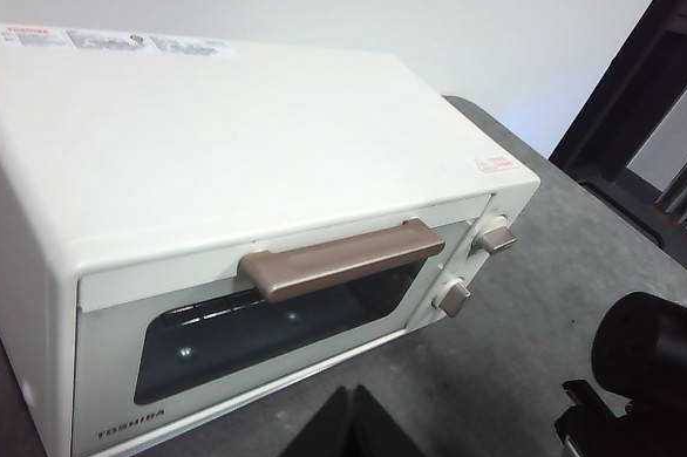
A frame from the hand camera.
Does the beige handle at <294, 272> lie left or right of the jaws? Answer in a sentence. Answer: Aligning the TCP with the beige handle at <294, 272> requires a shift to the left.
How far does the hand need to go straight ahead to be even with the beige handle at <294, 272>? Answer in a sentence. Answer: In the pointing direction, the distance still to close between the jaws and the beige handle at <294, 272> is 14.6 cm.
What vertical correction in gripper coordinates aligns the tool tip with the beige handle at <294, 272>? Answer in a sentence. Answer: The up/down offset of the beige handle at <294, 272> from the tool axis, in gripper coordinates, is 2.3 cm down.
